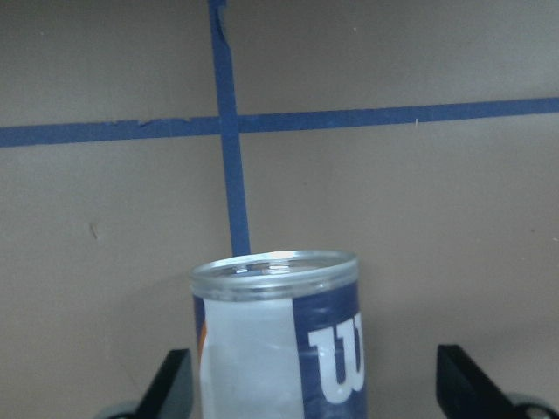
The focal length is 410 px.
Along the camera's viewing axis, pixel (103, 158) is 0.211 m out.
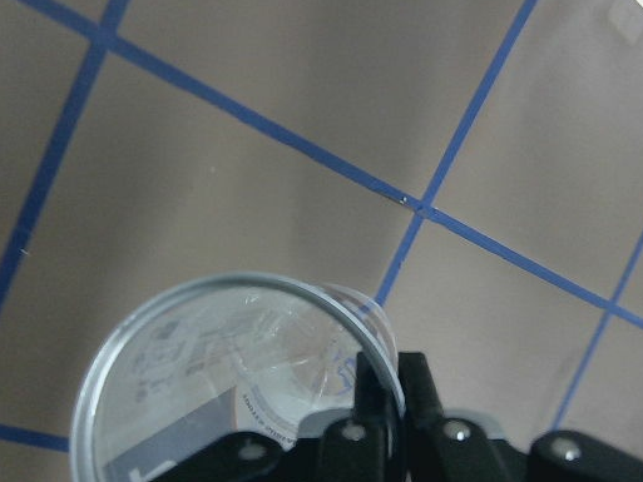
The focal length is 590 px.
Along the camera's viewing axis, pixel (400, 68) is 0.405 m out.
